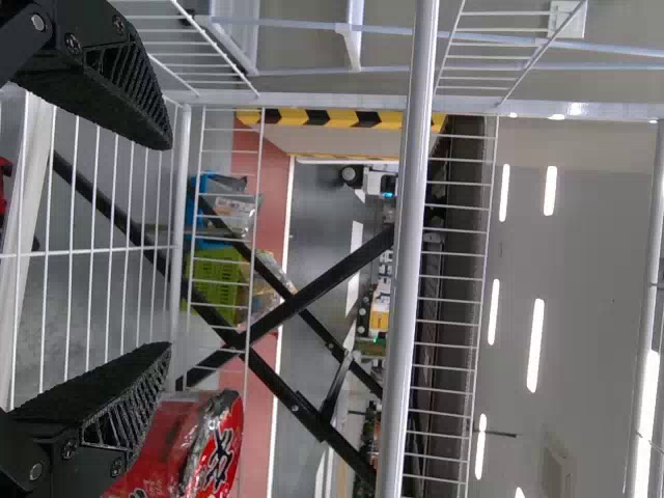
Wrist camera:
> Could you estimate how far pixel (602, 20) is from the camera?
4.4 ft
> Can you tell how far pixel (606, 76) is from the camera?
4.4 ft
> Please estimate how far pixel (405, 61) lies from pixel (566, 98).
1.8 ft
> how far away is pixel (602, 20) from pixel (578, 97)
0.8 ft
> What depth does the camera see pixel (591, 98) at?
4.4 ft
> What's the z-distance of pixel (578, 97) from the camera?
4.4 ft
